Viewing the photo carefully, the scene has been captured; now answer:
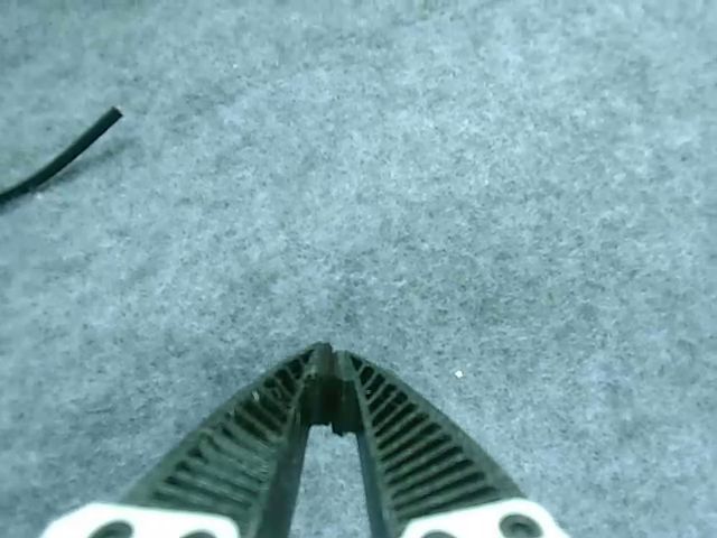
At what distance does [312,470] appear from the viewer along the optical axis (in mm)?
143

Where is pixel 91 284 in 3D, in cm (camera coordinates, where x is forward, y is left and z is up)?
(15.7, 8.7, -0.5)

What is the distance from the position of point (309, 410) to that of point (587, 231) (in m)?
0.11

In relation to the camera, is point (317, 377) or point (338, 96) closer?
point (317, 377)

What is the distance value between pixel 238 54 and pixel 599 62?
0.14 meters

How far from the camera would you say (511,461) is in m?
0.15

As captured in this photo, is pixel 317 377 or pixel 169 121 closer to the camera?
pixel 317 377

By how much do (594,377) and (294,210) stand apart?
0.352 ft

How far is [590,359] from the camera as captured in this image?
0.510 feet

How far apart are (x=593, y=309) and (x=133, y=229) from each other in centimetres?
14.8

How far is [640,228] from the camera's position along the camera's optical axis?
0.17 m

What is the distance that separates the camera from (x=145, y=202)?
166 millimetres

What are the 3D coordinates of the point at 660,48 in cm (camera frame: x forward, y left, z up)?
(19.6, -11.0, 8.5)

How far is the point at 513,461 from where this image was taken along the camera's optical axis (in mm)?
146

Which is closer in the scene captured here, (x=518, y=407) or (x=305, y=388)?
(x=305, y=388)

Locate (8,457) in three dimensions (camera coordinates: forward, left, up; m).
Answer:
(0.139, 0.101, -0.052)

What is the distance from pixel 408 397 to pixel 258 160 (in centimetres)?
10.4

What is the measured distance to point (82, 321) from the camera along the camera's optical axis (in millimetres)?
153

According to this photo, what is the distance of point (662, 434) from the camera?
149mm

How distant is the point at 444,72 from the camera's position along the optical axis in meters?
0.19

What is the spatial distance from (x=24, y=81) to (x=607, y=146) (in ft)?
0.69
